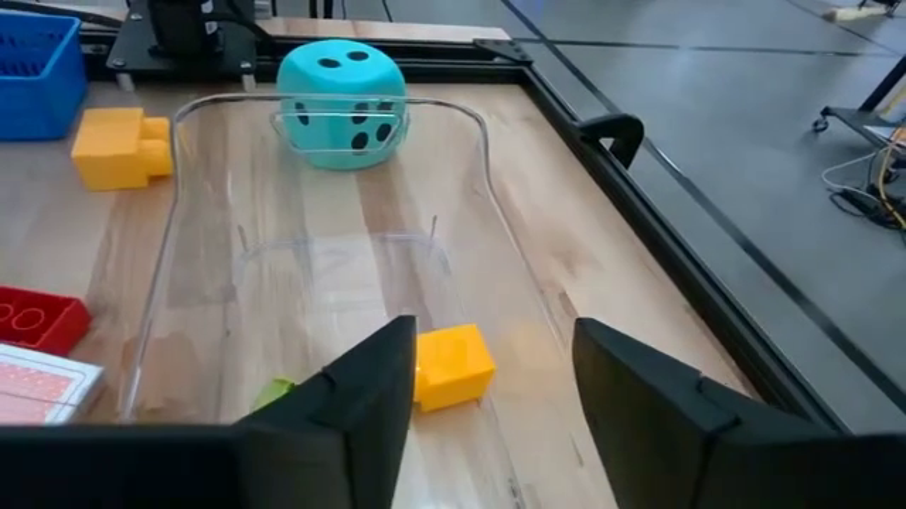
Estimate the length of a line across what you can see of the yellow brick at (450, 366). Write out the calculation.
Real span ≈ 4.1 cm
Endpoints: (442, 329), (458, 403)
Span in the image = √((458 - 442)² + (403 - 329)²) = 76 px
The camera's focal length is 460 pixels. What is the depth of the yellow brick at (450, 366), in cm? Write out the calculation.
Depth = focal length · real span / span in the image = 460 · 4.1 / 76 = 24.8 cm
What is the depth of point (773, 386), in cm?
29.3
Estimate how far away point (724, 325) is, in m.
0.32
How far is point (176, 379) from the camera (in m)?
0.25
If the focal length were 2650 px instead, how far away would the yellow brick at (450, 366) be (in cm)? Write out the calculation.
Depth = focal length · real span / span in the image = 2650 · 4.1 / 76 = 143.0 cm
